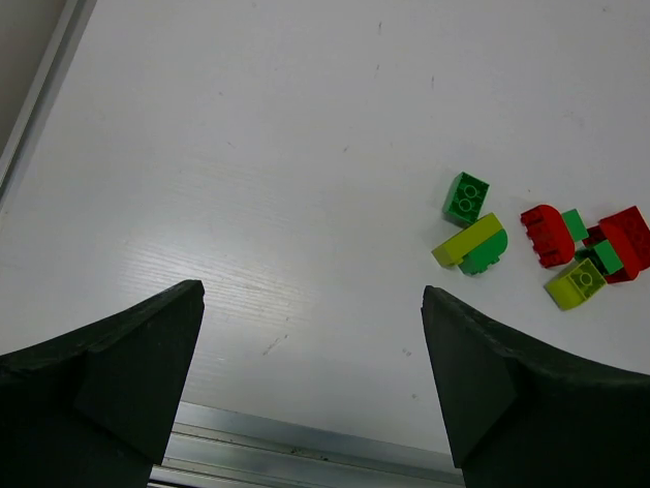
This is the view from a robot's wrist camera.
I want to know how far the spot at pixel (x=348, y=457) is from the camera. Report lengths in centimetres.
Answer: 36.3
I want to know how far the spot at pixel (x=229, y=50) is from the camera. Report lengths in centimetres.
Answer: 42.8
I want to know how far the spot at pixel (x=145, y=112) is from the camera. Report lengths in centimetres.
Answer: 40.3
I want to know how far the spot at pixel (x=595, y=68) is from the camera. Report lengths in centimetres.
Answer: 48.3
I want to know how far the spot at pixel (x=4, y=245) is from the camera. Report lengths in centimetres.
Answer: 36.2
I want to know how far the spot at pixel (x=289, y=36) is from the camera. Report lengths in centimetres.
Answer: 44.1
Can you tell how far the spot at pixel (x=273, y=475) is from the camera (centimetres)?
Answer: 35.3
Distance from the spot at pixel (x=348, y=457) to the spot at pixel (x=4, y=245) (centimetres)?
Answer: 36.4
